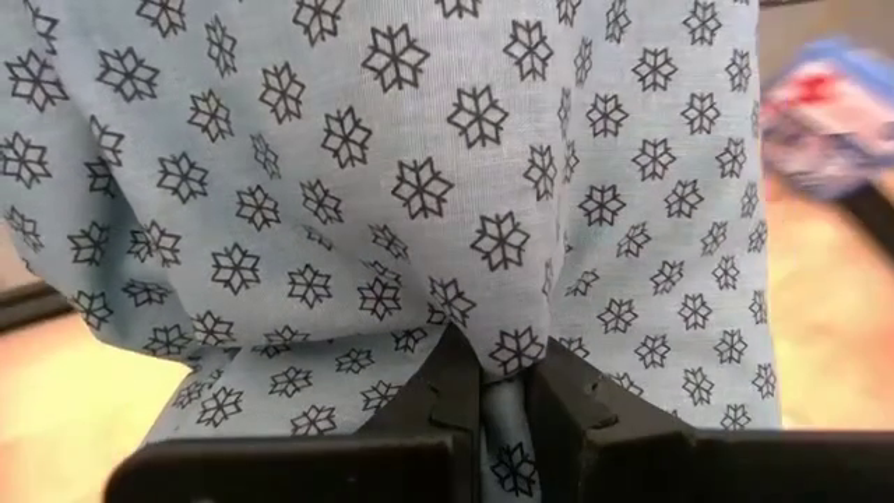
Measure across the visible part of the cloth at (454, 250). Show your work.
Real size: about 18.5 cm
Edges: (20, 250), (764, 250)
Size in the image = 764 - 20 = 744 px
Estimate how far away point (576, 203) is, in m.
0.11
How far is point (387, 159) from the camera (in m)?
0.08
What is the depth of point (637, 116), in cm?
11.2
